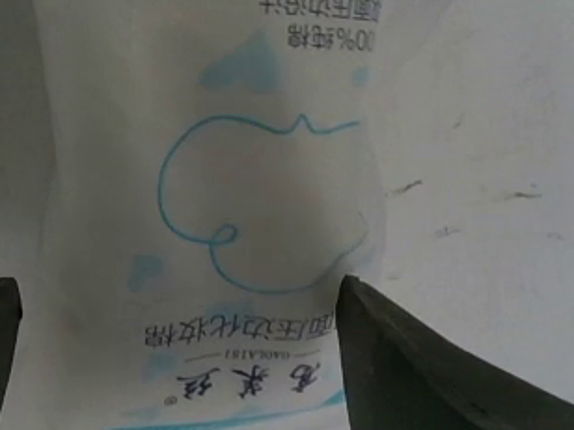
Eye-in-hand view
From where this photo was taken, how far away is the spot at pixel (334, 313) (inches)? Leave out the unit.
6.2
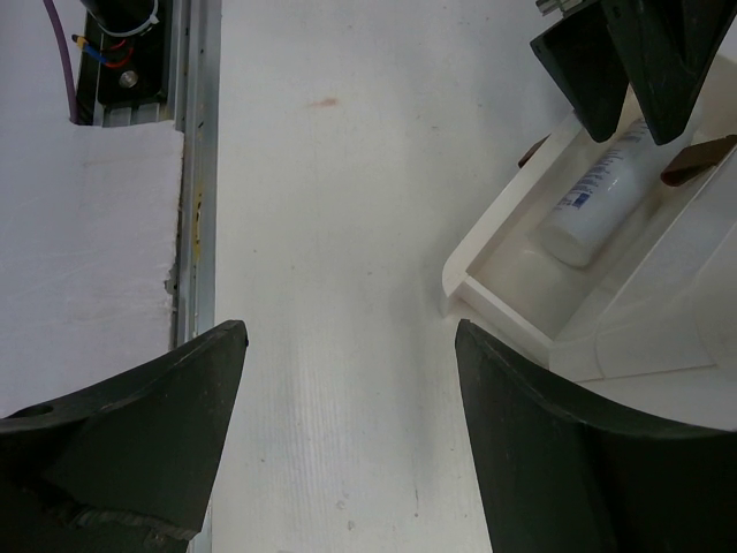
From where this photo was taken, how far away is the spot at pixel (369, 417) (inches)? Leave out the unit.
13.5
